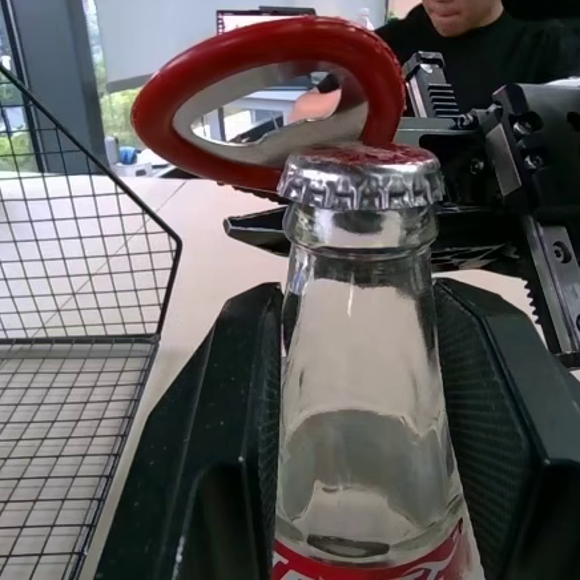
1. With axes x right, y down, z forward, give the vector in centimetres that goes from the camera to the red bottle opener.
(-1.1, -3.0, 7.8)
